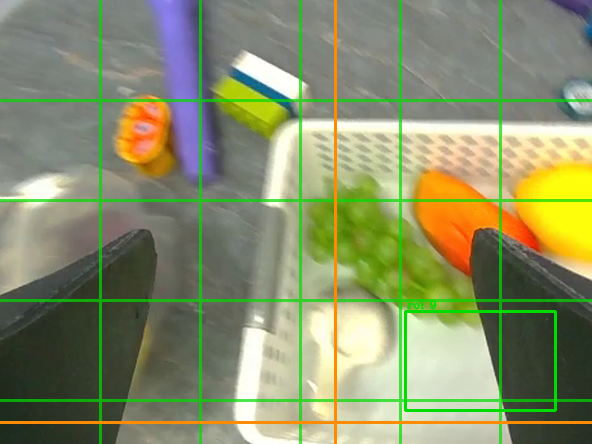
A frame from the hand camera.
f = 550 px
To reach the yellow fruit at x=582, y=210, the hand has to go right.
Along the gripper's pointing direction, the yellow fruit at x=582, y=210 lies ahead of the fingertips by 13.1 centimetres.
